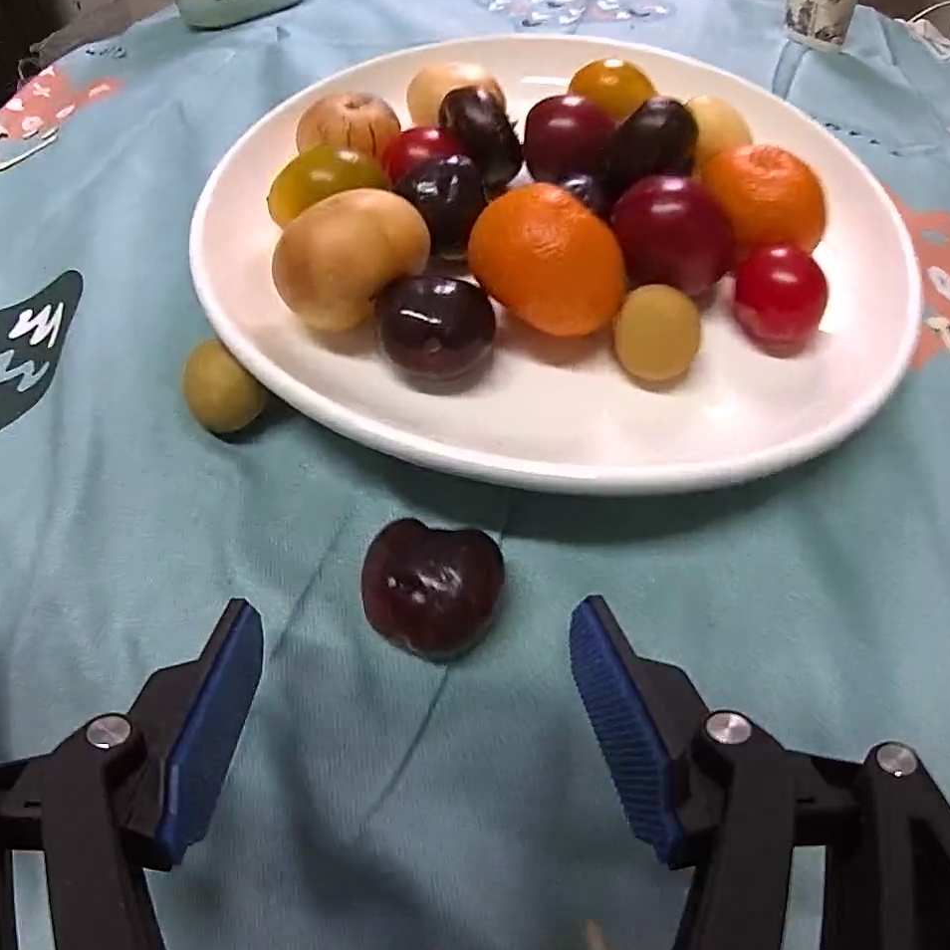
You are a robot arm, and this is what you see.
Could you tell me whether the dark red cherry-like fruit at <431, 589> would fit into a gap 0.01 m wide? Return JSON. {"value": false}
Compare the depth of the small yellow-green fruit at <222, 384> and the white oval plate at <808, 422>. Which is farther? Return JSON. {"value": "small yellow-green fruit"}
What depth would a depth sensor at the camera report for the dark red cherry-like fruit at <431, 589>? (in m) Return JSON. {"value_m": 0.126}
